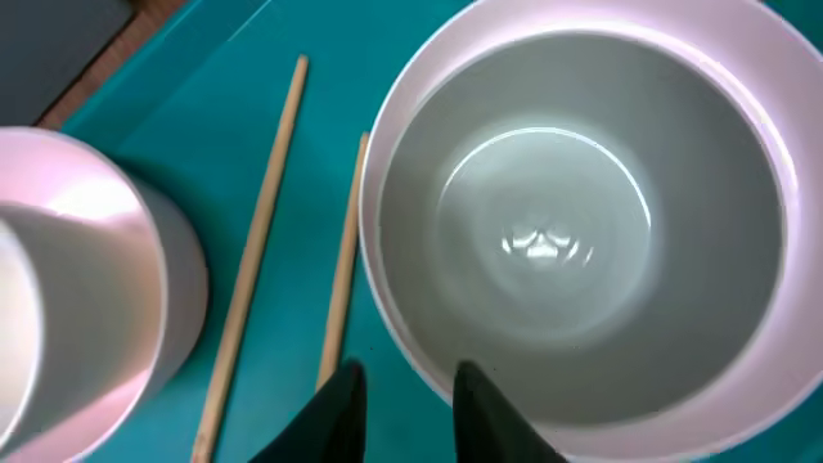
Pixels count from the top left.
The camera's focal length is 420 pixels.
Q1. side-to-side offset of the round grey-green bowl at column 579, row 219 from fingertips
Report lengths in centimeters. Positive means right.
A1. 7.0

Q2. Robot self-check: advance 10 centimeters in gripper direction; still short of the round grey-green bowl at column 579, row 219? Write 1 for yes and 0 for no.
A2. 0

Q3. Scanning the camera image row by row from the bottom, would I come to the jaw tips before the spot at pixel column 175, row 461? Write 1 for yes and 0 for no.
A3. 0

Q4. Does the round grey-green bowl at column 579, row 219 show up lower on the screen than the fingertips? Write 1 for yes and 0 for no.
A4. 0

